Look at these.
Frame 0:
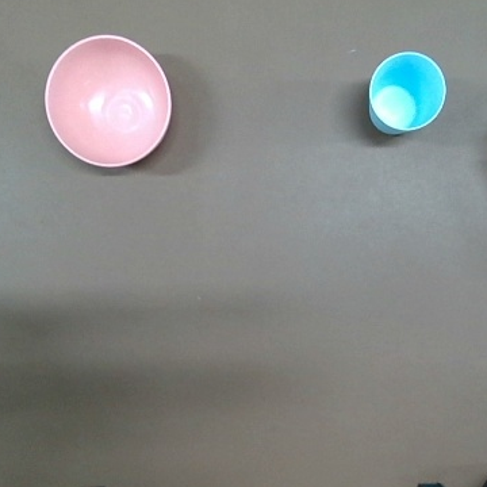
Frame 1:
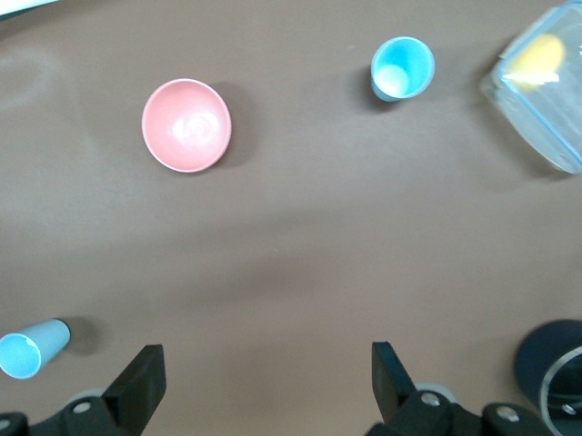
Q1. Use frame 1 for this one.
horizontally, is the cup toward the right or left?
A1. Left.

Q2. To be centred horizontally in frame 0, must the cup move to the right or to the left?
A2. Left.

